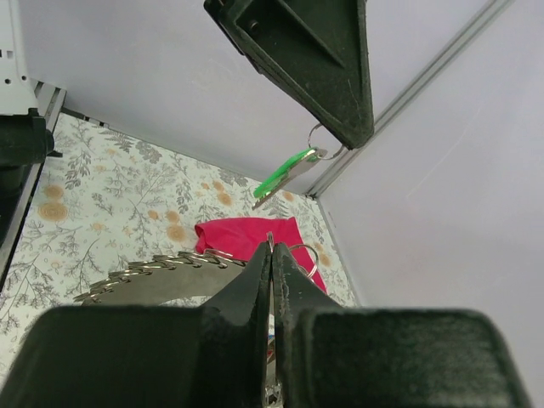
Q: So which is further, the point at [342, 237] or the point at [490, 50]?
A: the point at [342, 237]
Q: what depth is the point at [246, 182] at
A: 88.0 cm
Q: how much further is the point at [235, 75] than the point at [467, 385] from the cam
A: 72.4 cm
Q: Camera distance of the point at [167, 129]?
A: 82.0 cm
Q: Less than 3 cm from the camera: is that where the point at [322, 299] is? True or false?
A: false
